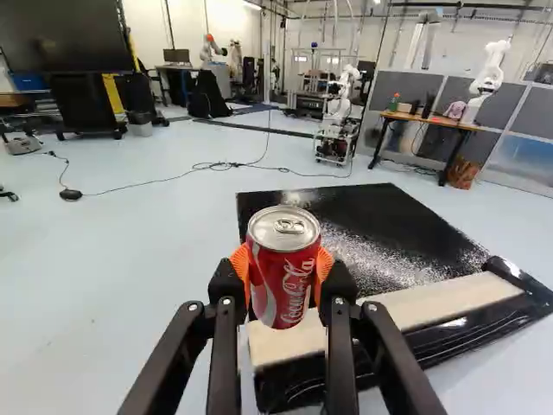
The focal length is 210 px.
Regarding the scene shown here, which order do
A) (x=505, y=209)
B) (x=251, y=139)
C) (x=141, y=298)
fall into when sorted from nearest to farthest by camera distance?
(x=141, y=298) < (x=505, y=209) < (x=251, y=139)

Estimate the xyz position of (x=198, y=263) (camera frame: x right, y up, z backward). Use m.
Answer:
(-0.560, -0.301, -1.329)

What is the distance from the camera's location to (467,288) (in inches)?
12.71

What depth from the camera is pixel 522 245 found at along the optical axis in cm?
172.2

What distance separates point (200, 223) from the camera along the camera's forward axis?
5.479 ft

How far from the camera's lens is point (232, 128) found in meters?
4.40

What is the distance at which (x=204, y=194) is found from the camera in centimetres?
207.0

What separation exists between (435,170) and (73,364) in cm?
404.1

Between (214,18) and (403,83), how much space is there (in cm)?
629.6

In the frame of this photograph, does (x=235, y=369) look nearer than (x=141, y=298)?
Yes

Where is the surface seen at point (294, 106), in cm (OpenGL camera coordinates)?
(24.4, 306.4, -576.6)

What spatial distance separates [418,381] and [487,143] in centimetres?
380.8

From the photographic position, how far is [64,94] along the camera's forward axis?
288.4cm

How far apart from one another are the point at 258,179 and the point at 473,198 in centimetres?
252.8

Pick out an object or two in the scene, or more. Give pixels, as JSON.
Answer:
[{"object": "soda can", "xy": [284, 280]}]

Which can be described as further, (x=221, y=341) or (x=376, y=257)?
(x=376, y=257)

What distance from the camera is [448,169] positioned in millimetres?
2649

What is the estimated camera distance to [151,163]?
8.612 ft
